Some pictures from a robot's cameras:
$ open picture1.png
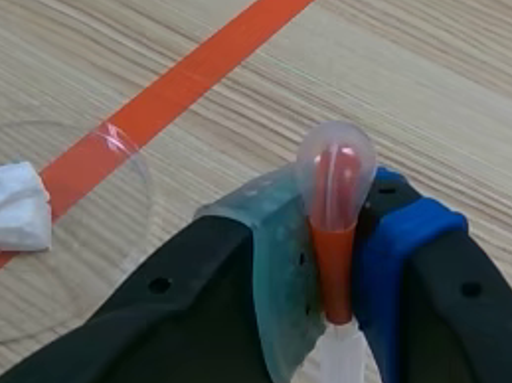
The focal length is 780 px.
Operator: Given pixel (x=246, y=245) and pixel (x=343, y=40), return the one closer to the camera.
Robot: Should be pixel (x=246, y=245).
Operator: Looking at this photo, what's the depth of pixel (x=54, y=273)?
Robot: 26.7 centimeters or so.
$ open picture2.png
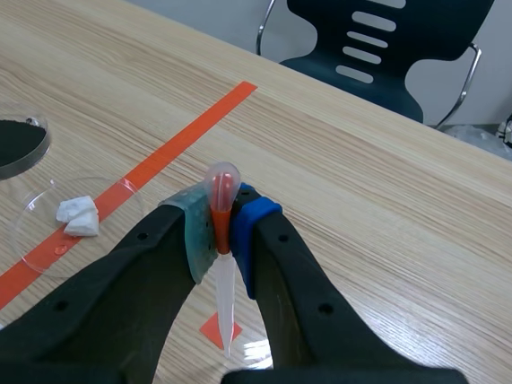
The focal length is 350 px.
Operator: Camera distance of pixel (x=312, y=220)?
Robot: Close to 29.2 centimeters.
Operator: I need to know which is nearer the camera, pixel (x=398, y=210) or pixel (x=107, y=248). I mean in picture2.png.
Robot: The closer one is pixel (x=107, y=248).
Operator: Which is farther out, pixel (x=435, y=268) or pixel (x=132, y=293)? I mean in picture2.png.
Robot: That would be pixel (x=435, y=268).
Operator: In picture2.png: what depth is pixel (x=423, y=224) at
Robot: Somewhere near 30.3 centimeters.
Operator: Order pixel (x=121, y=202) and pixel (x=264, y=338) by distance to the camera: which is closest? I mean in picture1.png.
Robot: Pixel (x=264, y=338) is nearer.
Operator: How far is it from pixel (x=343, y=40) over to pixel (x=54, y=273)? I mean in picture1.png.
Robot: Looks like 15.0 centimeters.
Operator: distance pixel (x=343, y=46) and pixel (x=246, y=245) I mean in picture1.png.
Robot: Just about 24.1 centimeters.
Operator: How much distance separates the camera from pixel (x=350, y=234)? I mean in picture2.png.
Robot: Roughly 28.8 centimeters from the viewpoint.
